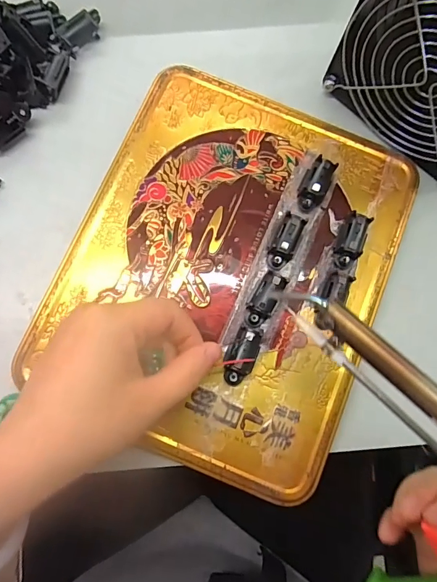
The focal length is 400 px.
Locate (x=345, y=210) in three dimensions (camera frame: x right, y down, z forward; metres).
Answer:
(0.084, -0.053, 0.259)

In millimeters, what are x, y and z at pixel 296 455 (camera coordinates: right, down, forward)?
(46, 96, 232)

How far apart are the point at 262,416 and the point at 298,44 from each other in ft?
0.877

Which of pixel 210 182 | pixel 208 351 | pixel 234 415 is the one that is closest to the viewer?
pixel 208 351

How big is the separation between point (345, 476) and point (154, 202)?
31.9cm

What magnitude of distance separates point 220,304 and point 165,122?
128mm

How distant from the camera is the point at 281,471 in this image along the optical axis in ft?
0.753

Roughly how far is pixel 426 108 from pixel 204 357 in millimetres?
200

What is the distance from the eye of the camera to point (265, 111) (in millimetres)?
270

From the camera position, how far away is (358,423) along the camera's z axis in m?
0.251

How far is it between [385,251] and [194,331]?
13.9 centimetres

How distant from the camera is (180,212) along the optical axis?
254mm

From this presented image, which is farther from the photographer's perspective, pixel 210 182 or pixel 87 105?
pixel 87 105

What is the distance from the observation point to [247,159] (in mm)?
262

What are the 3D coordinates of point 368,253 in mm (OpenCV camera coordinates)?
(98, -25, 258)

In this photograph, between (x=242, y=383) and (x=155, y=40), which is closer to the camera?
(x=242, y=383)

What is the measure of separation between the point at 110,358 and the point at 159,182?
129mm

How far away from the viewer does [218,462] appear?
0.750ft

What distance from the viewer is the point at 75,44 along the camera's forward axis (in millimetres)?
276

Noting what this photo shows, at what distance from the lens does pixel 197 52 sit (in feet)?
0.989

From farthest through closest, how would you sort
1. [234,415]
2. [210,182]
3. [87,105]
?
[87,105] → [210,182] → [234,415]

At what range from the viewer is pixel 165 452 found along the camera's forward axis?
0.229 m

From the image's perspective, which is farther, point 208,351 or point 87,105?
point 87,105
